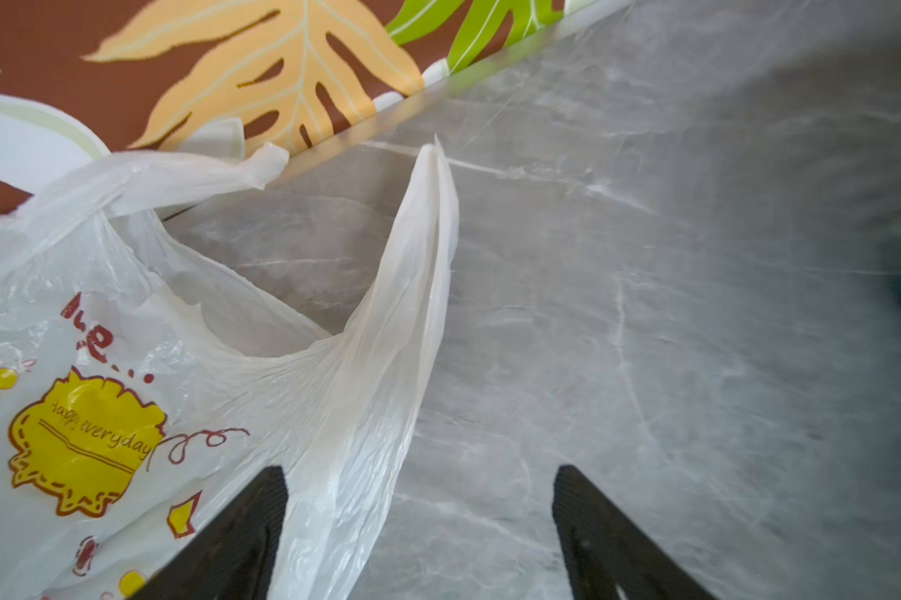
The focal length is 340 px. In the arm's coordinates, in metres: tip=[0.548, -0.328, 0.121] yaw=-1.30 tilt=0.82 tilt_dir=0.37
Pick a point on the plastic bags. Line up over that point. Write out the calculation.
Plastic bags: pixel (94, 365)
Going straight down, the gripper lands at: (437, 458)
Error right in the image ≈ -0.221 m
Error up in the image ≈ 0.053 m
Image right, in the arm's axes = (cos(yaw), sin(yaw)) = (cos(-1.30), sin(-1.30)) = (0.267, -0.964)
Image up, in the arm's axes = (-sin(yaw), cos(yaw)) = (0.964, 0.267)
Move = error right × image right + error up × image up = -0.221 × (0.267, -0.964) + 0.053 × (0.964, 0.267) = (-0.008, 0.227) m
New position = tip + move = (0.548, -0.328) + (-0.008, 0.227) = (0.540, -0.101) m
Distance to move = √((-0.008)² + 0.227²) = 0.227 m
Lined up to begin with (within 0.02 m)? 0.227 ≥ 0.02, so no
